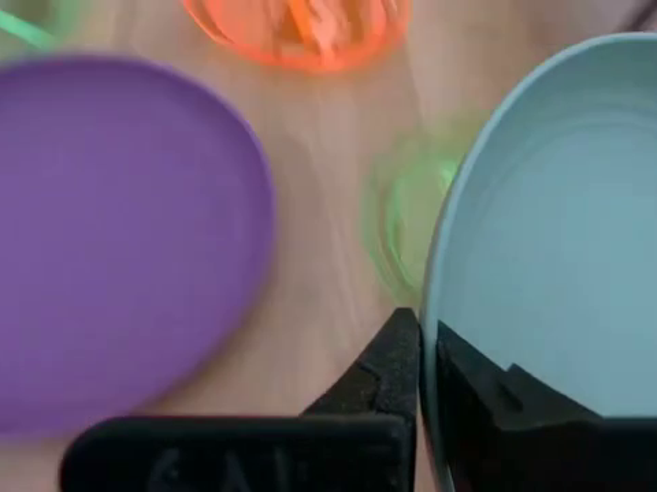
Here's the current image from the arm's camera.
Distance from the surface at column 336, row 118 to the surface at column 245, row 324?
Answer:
Around 139 mm.
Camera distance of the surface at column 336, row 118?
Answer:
Around 277 mm.
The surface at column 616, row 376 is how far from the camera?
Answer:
Around 130 mm.
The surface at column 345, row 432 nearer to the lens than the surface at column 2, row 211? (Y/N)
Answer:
Y.
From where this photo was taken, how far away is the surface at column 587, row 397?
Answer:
Around 125 mm.
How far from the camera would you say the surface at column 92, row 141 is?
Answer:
Around 245 mm.
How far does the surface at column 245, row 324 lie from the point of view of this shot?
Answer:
Around 218 mm.
